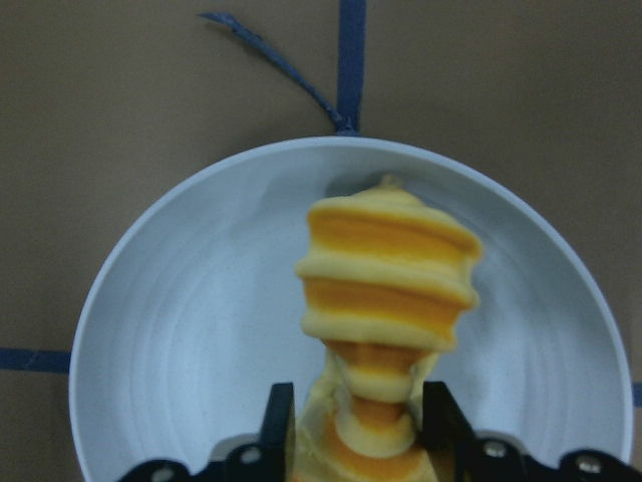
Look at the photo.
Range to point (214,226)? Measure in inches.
The depth is 7.0 in.
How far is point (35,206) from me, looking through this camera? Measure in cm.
About 19.7 cm from the camera.
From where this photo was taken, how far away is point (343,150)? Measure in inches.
Its depth is about 6.1 in.
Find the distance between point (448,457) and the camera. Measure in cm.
Looks like 12.5 cm.
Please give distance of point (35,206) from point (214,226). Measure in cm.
Roughly 8.3 cm in a straight line.
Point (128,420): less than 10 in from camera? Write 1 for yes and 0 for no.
1
